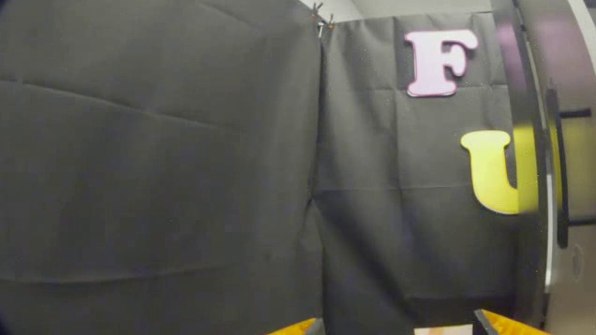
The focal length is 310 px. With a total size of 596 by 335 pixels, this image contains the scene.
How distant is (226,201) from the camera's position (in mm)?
806

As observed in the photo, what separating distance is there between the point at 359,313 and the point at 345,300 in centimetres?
7.7

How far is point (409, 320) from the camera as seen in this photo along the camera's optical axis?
87.8cm

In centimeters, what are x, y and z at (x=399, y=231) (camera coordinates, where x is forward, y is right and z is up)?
(94.3, 33.4, -24.9)

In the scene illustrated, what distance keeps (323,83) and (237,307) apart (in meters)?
0.971

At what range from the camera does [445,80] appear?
98.6 centimetres

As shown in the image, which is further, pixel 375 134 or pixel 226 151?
pixel 375 134

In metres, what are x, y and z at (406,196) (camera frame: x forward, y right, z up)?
(0.955, 0.361, -0.111)

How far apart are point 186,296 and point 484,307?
0.906m

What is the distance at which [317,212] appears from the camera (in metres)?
1.091

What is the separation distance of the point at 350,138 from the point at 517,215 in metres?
0.655

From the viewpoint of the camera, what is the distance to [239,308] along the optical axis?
76.1 centimetres

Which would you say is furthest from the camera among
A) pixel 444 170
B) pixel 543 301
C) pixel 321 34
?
pixel 321 34

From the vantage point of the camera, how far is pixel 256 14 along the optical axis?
0.937m

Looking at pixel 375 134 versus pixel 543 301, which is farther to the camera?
pixel 375 134

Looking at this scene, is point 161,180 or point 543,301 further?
point 161,180

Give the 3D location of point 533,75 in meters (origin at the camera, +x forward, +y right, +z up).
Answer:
(0.370, 0.386, 0.188)

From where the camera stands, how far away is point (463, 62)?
94.8 cm

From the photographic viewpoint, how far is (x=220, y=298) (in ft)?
2.380

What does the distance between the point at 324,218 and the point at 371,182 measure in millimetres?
227

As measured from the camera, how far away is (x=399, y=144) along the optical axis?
1.004 m

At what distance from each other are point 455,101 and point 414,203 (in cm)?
45.2

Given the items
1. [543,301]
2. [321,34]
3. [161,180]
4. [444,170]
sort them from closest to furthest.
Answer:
[543,301]
[161,180]
[444,170]
[321,34]
